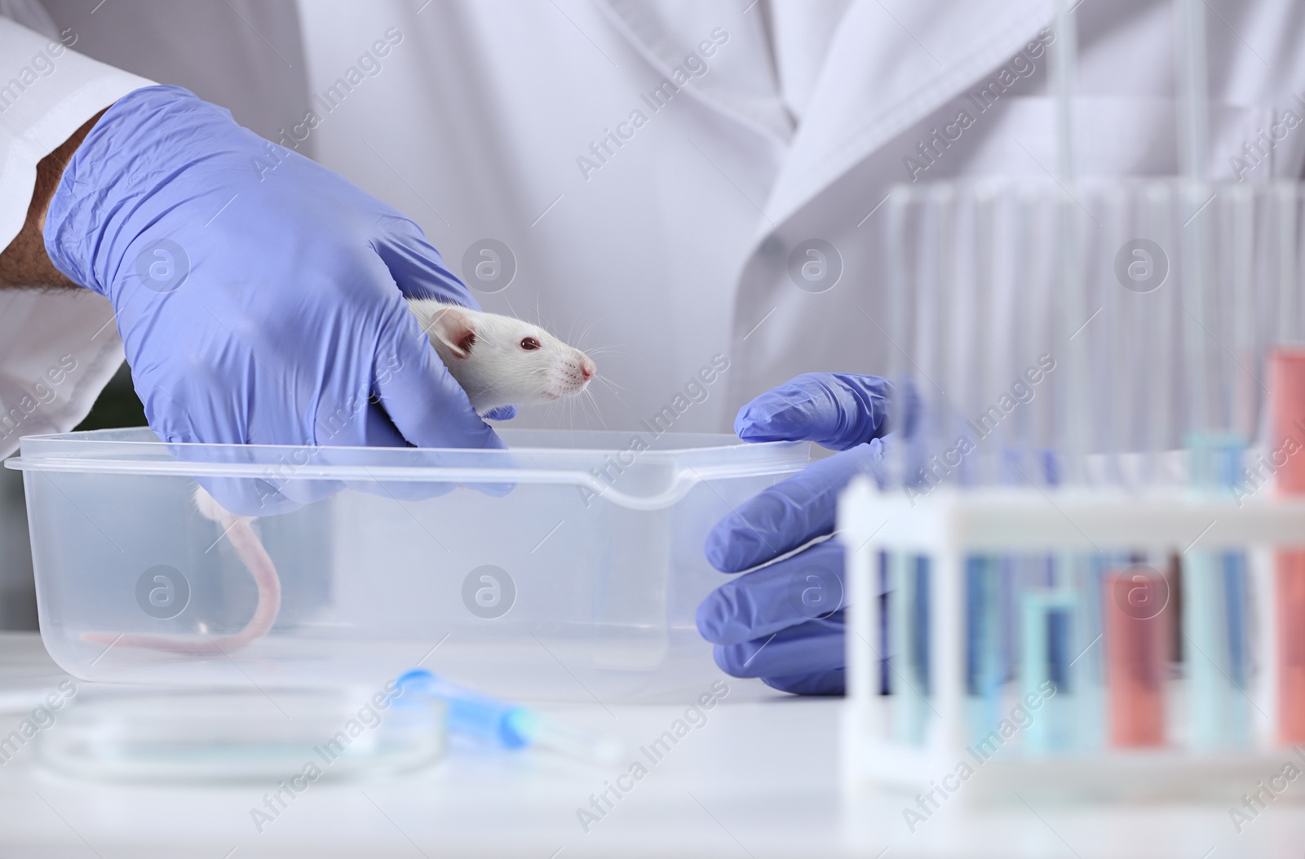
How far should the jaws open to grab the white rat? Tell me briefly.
Approximately 2.1 inches.
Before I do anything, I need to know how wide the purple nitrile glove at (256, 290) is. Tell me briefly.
It measures about 4.2 inches.
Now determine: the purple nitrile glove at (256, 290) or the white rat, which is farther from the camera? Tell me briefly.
The white rat is farther.
